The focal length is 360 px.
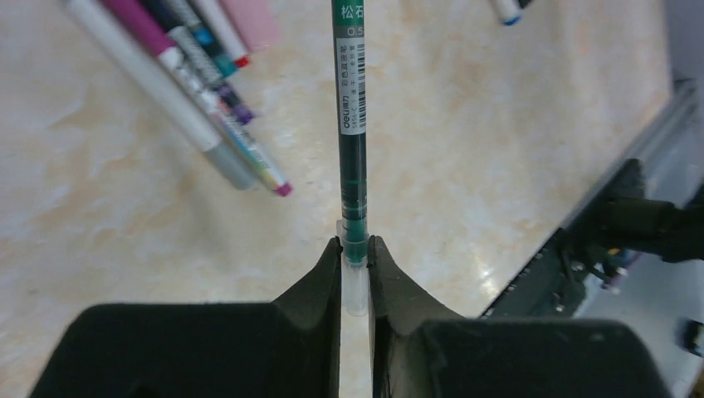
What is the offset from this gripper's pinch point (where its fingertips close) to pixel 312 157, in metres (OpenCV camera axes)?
(-0.030, -0.047, 0.089)

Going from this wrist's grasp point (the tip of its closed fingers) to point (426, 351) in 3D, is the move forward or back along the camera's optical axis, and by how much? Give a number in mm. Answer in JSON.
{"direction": "back", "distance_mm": 103}

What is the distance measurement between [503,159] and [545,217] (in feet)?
0.327

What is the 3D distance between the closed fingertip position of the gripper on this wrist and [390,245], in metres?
0.137

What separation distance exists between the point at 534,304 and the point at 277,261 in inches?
11.91

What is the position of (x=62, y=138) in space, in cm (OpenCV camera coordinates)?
(-14.1, -2.9, 16.9)

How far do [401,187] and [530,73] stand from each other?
0.624 ft

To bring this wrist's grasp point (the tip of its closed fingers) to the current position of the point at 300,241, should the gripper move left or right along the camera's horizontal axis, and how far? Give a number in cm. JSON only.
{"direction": "left", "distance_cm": 3.9}

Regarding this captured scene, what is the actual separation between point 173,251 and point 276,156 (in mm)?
81

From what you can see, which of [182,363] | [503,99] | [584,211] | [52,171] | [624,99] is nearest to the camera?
[182,363]

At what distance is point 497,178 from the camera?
341mm

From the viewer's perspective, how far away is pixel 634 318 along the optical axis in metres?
0.034

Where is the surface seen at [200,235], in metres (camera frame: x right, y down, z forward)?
(-0.091, 0.021, 0.207)

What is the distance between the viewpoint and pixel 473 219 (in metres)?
0.330

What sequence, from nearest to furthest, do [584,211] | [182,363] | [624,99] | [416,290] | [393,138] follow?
[182,363]
[416,290]
[393,138]
[584,211]
[624,99]

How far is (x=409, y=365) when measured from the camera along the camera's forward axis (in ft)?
0.170

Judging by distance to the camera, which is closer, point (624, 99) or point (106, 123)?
point (106, 123)

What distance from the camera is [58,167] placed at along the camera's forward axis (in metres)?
0.170

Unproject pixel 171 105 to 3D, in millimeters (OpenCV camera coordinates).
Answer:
(-95, -48, 181)

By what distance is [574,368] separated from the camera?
1.22 inches

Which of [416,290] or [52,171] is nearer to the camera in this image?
[416,290]

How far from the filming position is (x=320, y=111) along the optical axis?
238 millimetres

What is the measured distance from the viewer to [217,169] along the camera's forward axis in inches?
8.20

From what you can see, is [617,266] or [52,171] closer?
[52,171]

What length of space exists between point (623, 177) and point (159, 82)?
527mm

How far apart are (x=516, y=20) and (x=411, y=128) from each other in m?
0.146

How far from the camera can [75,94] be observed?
0.170 meters
